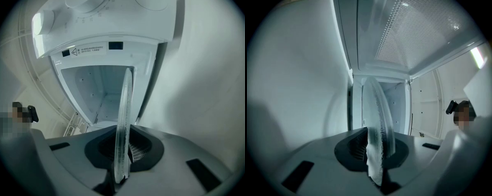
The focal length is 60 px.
<question>Depth order question: does the point at (97, 70) come after the point at (142, 112) going away from the camera?</question>
<answer>Yep.</answer>
<question>Which is the more faraway one, the point at (95, 79) or the point at (175, 115)?</question>
<answer>point at (95, 79)</answer>
<question>Estimate how far the point at (97, 70) lies from the point at (142, 112) in the physical scene. Report lengths in m. Leave out the unit.</question>
<answer>0.321</answer>
